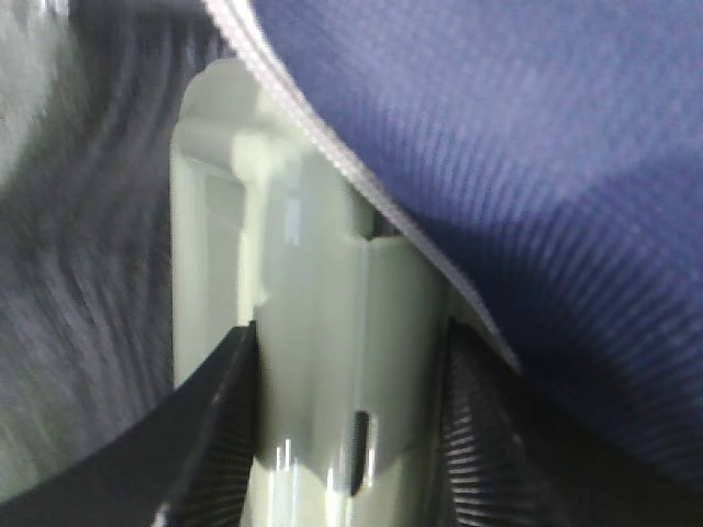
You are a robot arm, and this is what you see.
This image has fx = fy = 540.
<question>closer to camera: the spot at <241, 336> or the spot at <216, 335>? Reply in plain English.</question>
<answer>The spot at <241, 336> is nearer the lens.</answer>
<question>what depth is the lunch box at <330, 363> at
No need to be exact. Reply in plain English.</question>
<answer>I'd estimate 99 mm.</answer>
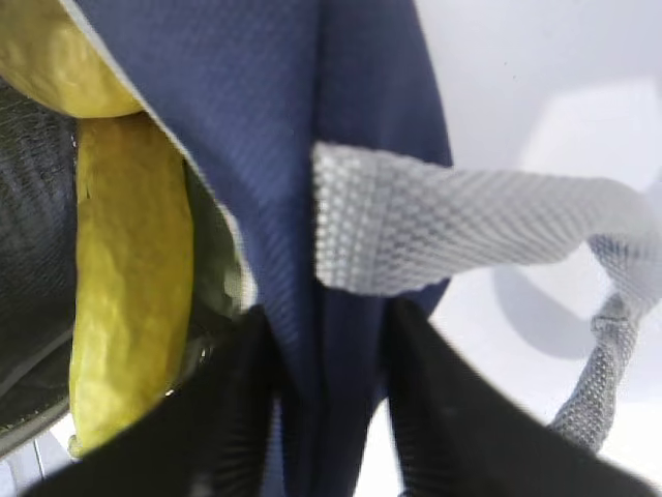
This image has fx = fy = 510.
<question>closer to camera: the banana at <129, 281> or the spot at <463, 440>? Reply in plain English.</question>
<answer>The spot at <463, 440> is nearer the lens.</answer>
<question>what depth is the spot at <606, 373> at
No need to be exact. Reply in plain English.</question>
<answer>I'd estimate 187 mm.</answer>
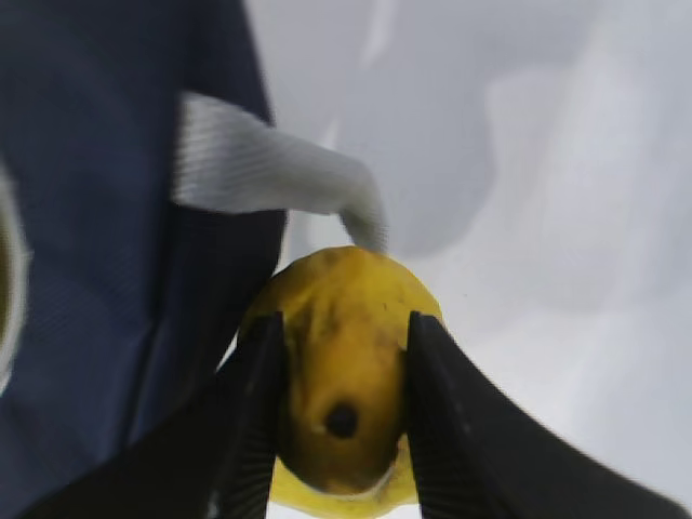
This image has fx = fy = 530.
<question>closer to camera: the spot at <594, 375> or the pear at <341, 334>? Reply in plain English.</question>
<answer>The pear at <341, 334> is nearer the lens.</answer>
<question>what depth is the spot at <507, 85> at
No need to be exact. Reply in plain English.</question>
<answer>I'd estimate 236 mm.</answer>
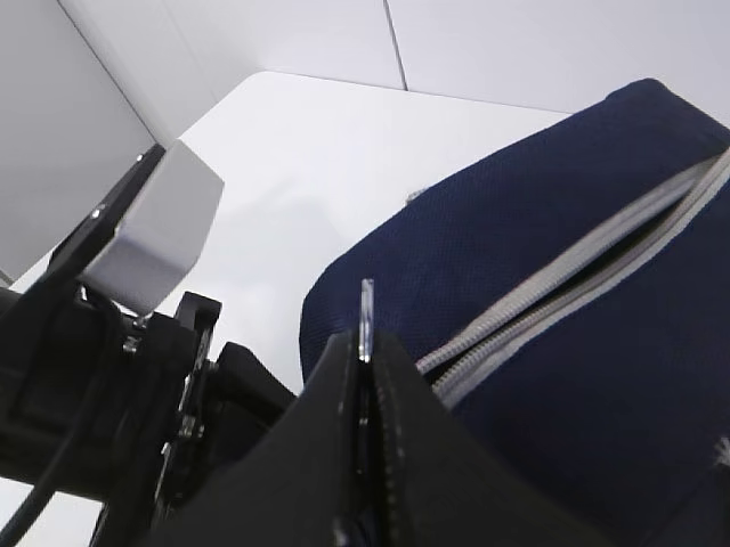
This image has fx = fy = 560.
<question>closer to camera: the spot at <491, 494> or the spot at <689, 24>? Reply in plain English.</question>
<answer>The spot at <491, 494> is nearer the lens.</answer>
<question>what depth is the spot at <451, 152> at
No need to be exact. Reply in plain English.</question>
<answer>I'd estimate 597 mm.</answer>
